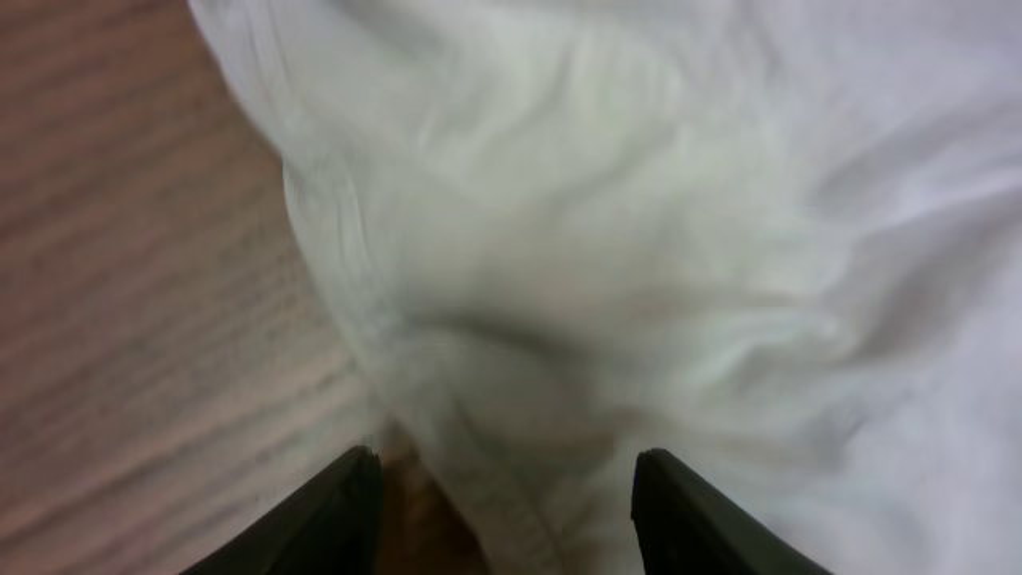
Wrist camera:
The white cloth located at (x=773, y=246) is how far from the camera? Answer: Roughly 4.9 inches
